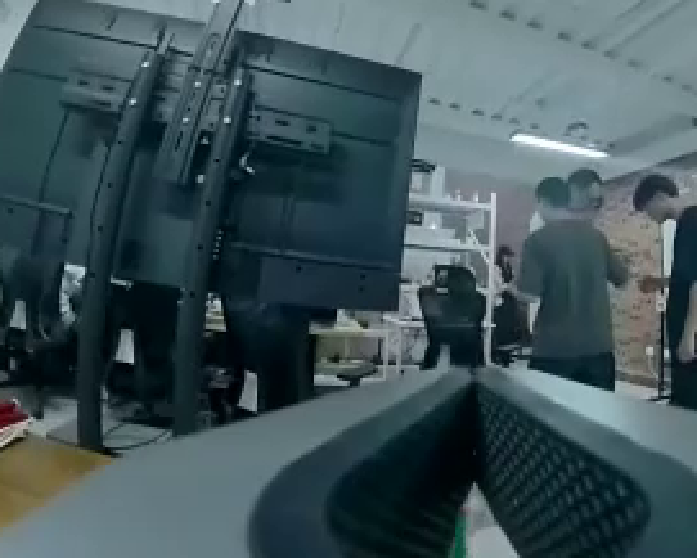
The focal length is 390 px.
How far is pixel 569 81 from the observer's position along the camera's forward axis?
10.025 feet

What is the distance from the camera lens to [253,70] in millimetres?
1055

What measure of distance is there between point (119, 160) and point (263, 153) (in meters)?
0.353

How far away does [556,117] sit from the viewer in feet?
12.746

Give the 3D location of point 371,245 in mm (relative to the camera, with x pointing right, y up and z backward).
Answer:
(62, 91, -1096)

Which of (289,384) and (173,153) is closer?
(173,153)

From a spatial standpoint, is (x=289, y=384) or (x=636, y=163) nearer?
(x=289, y=384)

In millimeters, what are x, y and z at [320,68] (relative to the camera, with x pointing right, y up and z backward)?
(-115, 623, -1086)

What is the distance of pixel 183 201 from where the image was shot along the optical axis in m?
0.998

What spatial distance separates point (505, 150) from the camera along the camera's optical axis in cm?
456.3

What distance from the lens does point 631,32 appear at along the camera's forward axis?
6.845 feet

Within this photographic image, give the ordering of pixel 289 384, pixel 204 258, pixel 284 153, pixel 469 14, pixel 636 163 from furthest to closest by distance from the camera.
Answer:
pixel 636 163, pixel 469 14, pixel 289 384, pixel 284 153, pixel 204 258

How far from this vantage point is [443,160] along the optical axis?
446.9 centimetres

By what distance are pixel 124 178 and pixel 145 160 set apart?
119mm

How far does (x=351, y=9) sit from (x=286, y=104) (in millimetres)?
2297

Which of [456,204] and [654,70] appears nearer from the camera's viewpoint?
[654,70]

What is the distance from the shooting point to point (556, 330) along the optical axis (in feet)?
5.552

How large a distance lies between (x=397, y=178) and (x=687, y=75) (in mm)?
3653

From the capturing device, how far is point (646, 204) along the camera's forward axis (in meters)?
1.736

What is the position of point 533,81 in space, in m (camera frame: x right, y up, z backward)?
(1.801, 1.967, -3.224)

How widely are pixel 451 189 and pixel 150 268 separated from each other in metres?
4.235

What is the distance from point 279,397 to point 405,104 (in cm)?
135.5

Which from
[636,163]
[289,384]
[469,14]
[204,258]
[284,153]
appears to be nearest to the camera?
[204,258]
